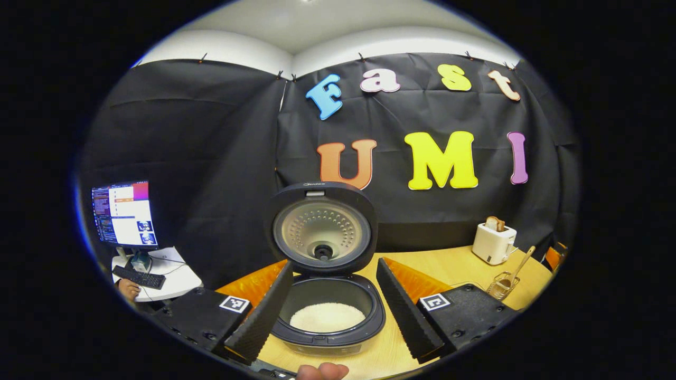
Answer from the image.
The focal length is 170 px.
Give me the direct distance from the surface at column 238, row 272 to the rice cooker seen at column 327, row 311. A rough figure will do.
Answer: 787 mm.
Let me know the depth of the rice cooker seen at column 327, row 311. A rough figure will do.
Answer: 297 mm.
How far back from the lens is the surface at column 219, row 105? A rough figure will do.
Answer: 632 mm.
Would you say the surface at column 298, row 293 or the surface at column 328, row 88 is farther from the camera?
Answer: The surface at column 328, row 88.
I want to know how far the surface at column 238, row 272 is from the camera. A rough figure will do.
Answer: 781 mm.
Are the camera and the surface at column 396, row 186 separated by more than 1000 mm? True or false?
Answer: False.
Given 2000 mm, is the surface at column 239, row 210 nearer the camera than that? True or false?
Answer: True.
